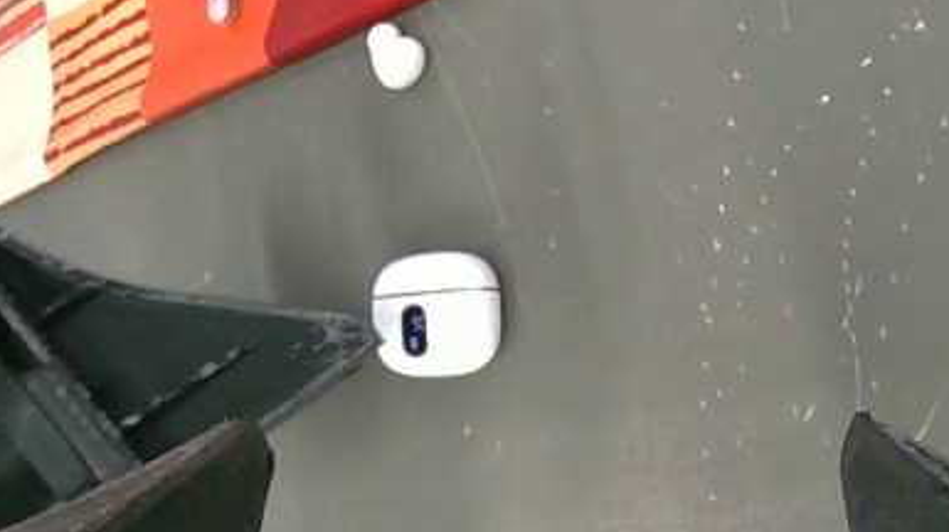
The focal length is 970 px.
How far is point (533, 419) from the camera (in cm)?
34.8
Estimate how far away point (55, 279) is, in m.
0.271
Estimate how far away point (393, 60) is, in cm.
37.5
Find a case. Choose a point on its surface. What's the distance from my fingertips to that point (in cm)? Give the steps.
Where the fingertips would meet: at (554, 442), depth: about 14.9 cm
Case: at (439, 316), depth: about 34.3 cm
Forward = object depth - fingertip depth = 34.3 - 14.9 = 19.4 cm
Right of the fingertips: about -4.5 cm
Down from the fingertips: about -1.8 cm
Total distance = sqrt(forward^2 + right^2 + down^2) = sqrt(19.4^2 + (-4.5)^2 + (-1.8)^2) = 20.0 cm
